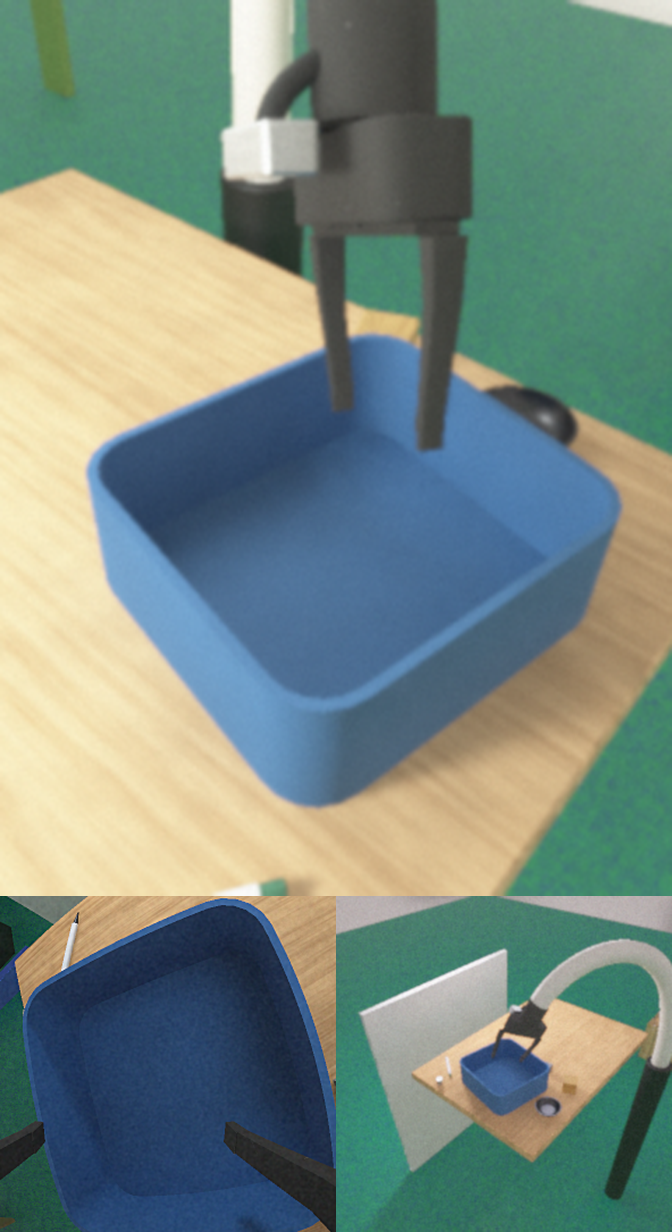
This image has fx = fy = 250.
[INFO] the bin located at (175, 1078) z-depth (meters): 0.240
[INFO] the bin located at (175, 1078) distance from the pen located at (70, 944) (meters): 0.214
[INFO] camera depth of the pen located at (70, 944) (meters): 0.276
